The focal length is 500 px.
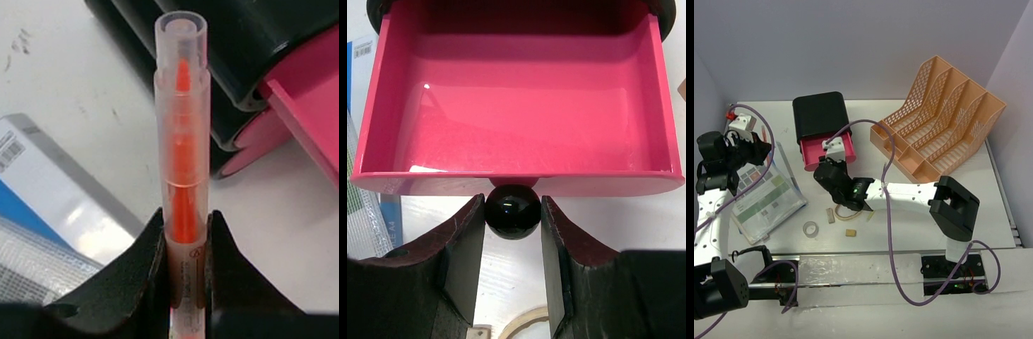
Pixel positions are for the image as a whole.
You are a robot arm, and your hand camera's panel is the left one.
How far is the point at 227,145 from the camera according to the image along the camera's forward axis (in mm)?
308

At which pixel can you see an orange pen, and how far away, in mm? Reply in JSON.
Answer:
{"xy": [181, 132], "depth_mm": 105}

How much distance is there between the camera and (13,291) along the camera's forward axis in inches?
13.54

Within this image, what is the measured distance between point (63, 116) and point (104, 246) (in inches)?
4.54

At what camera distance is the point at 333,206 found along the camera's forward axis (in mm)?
389

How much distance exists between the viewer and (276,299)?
8.3 cm

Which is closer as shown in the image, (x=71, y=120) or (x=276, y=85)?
(x=276, y=85)

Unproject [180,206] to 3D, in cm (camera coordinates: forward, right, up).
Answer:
(11.2, 0.3, -0.8)

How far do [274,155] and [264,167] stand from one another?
14mm

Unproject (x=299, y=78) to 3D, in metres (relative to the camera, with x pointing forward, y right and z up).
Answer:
(0.266, 0.072, 0.050)

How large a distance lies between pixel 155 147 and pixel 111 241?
0.304ft

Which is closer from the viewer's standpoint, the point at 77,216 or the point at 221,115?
the point at 221,115

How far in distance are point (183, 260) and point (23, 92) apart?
338 mm

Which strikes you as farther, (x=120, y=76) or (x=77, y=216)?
(x=120, y=76)

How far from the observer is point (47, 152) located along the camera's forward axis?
0.38 m

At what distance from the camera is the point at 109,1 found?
14.69 inches

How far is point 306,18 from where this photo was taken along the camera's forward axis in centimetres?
23.1

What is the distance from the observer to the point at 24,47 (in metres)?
0.42
